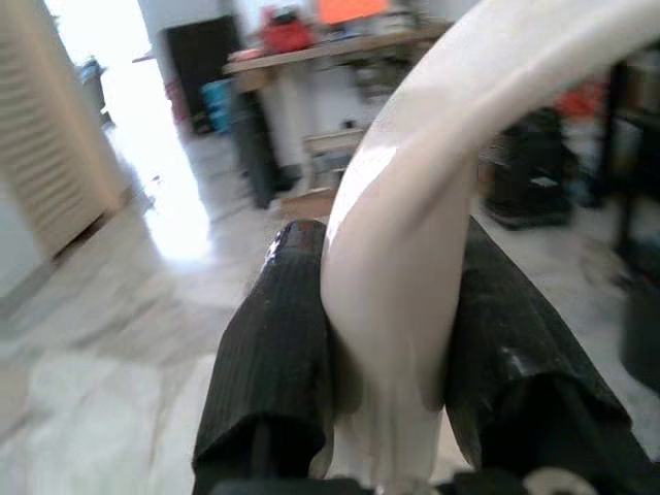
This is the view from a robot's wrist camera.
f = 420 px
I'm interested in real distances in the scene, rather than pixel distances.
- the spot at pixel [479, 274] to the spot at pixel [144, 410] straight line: 46.8 in
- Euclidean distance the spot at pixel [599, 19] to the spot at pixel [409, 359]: 2.1 in
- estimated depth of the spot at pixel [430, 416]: 2.8 in
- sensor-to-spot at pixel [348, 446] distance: 3.0 in
